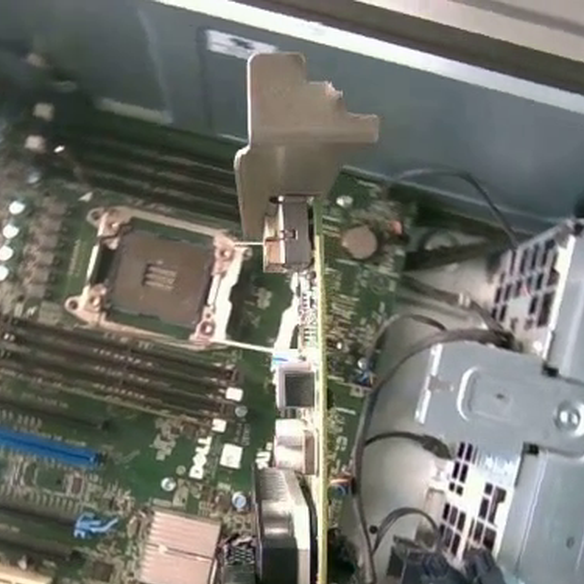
Q: Width of the CPU socket @ column 161, row 271 please.
A: 8.6 centimetres
Q: the depth at the motherboard @ column 98, row 380?
A: 37.2 centimetres
